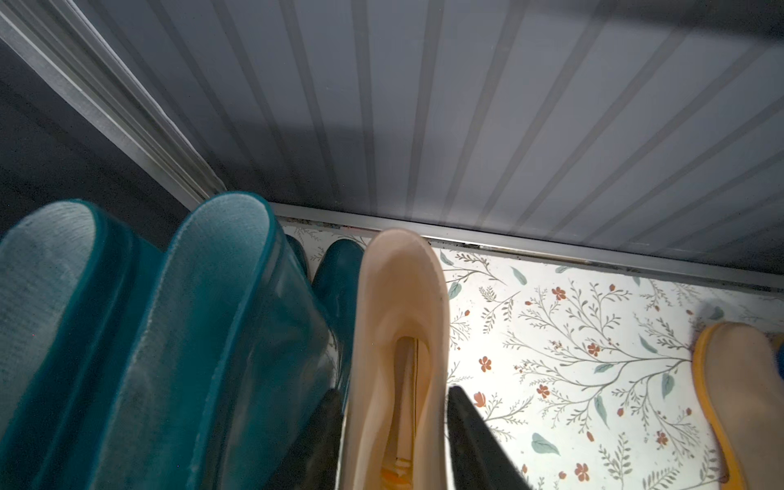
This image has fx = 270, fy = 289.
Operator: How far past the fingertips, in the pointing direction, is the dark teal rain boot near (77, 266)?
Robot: about 30 millimetres
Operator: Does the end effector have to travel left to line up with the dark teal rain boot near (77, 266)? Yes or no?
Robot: yes
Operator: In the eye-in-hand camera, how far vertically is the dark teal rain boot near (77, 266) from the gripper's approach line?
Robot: 32 millimetres up
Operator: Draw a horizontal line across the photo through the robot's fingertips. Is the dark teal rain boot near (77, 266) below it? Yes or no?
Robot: no
